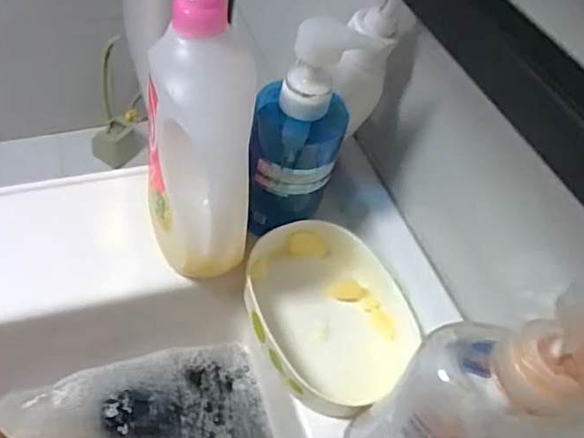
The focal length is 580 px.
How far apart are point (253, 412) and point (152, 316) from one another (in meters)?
0.112

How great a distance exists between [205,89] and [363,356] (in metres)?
0.234

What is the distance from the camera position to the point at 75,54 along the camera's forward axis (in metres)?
1.599

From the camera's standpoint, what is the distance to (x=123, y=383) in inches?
18.38

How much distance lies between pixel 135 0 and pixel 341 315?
1169 mm

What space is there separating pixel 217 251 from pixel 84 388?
0.166m

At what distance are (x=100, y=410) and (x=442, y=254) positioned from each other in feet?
0.978

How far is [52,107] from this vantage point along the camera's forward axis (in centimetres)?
181.6

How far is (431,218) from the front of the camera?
0.482 meters

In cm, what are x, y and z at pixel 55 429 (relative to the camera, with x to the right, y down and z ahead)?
(-18.4, 16.3, 44.2)

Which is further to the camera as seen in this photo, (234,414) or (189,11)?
(234,414)

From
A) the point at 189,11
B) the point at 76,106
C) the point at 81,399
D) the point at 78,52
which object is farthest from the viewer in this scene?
the point at 76,106

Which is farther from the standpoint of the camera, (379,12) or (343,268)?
(343,268)

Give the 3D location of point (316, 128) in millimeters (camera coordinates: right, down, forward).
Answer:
(16, -65, 411)

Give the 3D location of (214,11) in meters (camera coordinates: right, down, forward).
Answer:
(-0.047, -0.127, 0.339)

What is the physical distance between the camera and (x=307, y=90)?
0.390 meters

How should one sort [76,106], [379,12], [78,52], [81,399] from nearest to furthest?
[379,12] < [81,399] < [78,52] < [76,106]

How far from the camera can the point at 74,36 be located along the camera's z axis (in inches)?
59.64

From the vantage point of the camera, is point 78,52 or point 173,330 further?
point 78,52

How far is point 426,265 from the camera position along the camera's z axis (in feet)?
1.626

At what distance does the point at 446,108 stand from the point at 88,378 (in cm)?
34.5

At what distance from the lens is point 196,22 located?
342mm

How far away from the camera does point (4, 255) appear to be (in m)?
0.495
